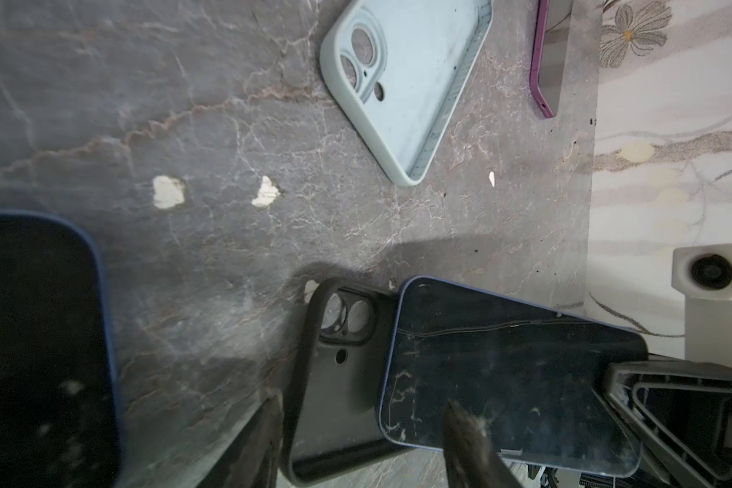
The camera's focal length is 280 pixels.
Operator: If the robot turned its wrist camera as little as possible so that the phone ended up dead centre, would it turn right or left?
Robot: right
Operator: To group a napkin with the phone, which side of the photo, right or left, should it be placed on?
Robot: right
